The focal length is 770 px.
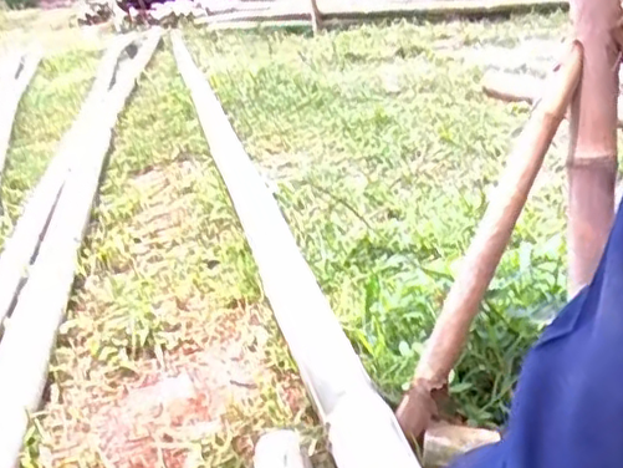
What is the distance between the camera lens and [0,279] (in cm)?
143.8

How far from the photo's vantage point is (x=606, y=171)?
2.927ft

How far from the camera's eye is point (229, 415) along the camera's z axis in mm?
1031

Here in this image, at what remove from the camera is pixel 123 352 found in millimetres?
1189

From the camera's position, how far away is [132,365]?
45.63 inches

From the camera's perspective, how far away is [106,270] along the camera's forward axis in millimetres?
1500

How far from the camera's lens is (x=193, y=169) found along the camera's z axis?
1929mm

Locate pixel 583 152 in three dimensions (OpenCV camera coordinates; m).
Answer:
(0.309, -0.093, 0.878)

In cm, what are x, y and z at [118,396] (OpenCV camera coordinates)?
(-27.5, 23.2, 110.3)

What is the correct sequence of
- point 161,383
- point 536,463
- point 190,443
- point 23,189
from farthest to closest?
point 23,189, point 161,383, point 190,443, point 536,463

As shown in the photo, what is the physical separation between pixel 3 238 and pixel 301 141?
30.50 inches

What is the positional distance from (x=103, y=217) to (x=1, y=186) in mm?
394

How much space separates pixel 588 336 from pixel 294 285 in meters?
0.998

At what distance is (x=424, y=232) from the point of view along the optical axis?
1.407m

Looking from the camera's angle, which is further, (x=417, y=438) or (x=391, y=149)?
(x=391, y=149)

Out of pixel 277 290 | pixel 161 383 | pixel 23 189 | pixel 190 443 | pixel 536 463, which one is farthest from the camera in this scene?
pixel 23 189

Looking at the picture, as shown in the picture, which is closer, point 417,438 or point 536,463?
point 536,463

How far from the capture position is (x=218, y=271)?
138.8 cm

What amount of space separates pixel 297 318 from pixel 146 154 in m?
1.119

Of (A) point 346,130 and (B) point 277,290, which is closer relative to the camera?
(B) point 277,290

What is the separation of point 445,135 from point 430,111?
0.655 ft

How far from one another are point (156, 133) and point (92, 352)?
3.813ft

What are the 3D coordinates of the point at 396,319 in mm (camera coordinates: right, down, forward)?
(117, 118, 1067)
